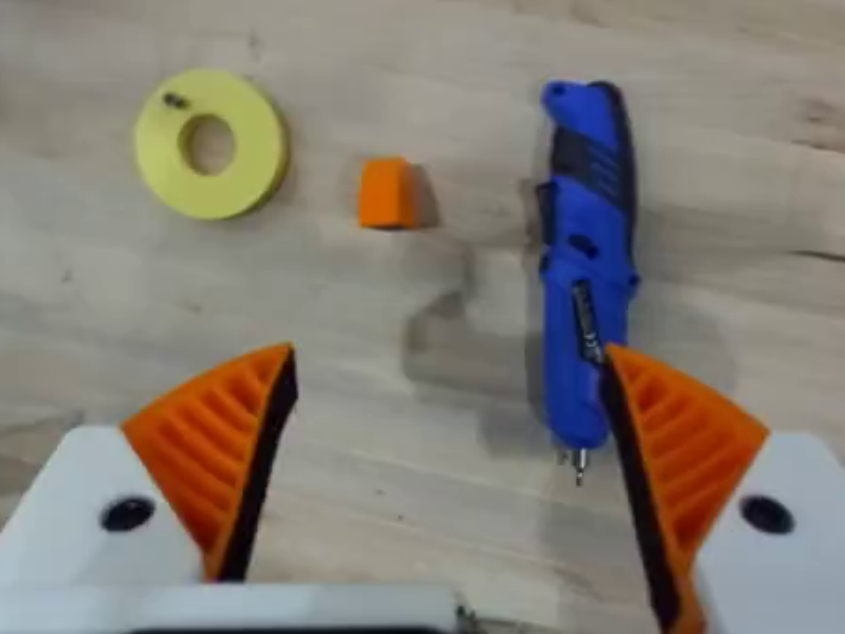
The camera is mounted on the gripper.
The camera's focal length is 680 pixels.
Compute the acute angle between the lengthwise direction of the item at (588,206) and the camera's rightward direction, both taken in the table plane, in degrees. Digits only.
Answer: 87
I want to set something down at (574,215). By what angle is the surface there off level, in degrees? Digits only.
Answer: 17
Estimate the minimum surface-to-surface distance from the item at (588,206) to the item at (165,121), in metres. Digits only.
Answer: 0.149
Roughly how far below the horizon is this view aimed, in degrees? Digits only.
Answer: 82
